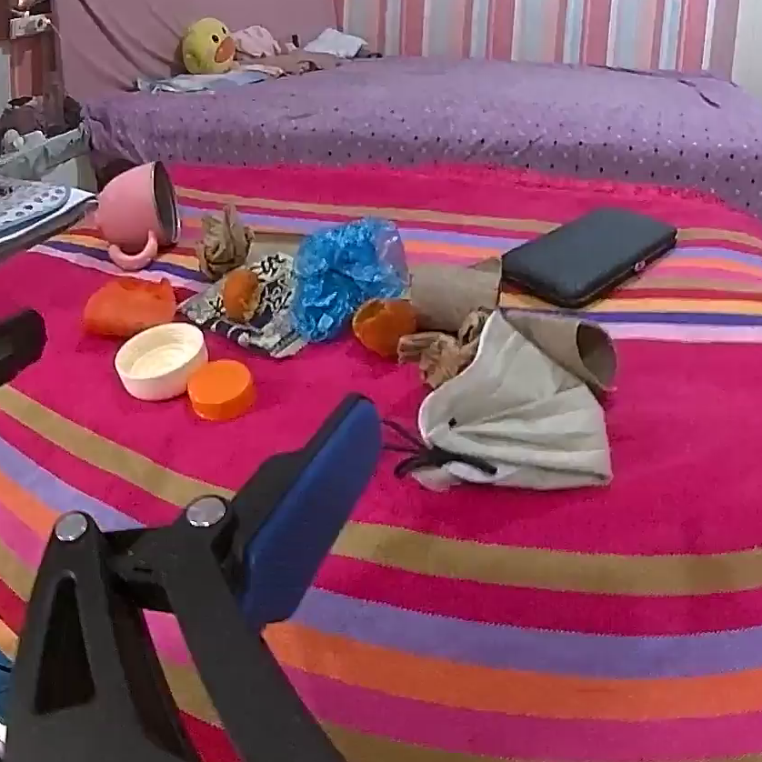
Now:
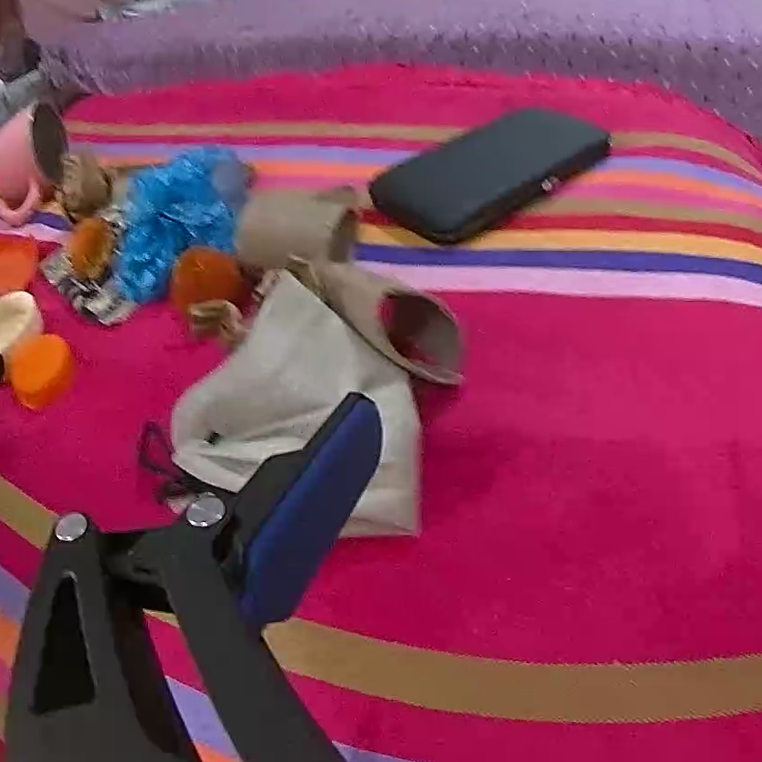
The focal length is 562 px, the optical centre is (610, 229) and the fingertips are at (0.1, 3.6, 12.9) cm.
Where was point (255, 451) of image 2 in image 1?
[495, 429]
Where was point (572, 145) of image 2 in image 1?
[652, 235]
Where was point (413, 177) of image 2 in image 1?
[535, 257]
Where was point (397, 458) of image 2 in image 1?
[596, 430]
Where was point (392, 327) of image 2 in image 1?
[580, 348]
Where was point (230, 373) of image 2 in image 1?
[469, 376]
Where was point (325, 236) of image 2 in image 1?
[492, 295]
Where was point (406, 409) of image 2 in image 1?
[593, 401]
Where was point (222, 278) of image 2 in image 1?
[406, 322]
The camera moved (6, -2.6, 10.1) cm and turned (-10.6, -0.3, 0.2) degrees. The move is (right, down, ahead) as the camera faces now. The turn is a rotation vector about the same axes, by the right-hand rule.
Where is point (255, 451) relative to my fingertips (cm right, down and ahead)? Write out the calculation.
Same point in image 1: (495, 429)
Lens distortion: too large to triangulate
Depth by eye ≈ 13.6 cm
Right of the camera ≈ -10.8 cm
Down from the camera ≈ 6.7 cm
From the fingertips = (right, down, depth) - fingertips = (-10.8, 6.7, 13.6) - (0.1, 3.6, 12.9) = (-10.9, 3.1, 0.7) cm
Between the fingers? no
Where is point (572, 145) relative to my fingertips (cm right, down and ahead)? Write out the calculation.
Same point in image 1: (652, 235)
Lens distortion: small
Corrected for the turn = (652, 235) rotated by (10.6, 0.3, -0.2) degrees = (655, 130)
Parallax in x = 655 - 572 = 83 px
Pixels from centre = 655 - 610 = 45 px
Depth = (focal length · move right - pixels from centre · move ahead) / parallax = (562 · 6 - 45 · 10.1) / 83 = (3372 - 454.5) / 83 = 2917.5 / 83 = 35.2 cm
Right of the camera = (x - centre x) · depth / focal length = (572 - 610) · 35.2 / 562 = -2.4 cm
Down from the camera = (y - centre y) · depth / focal length = (145 - 229) · 35.2 / 562 = -5.3 cm
From the fingertips = (right, down, depth) - fingertips = (-2.4, -5.3, 35.2) - (0.1, 3.6, 12.9) = (-2.5, -8.9, 22.3) cm
Between the fingers? no
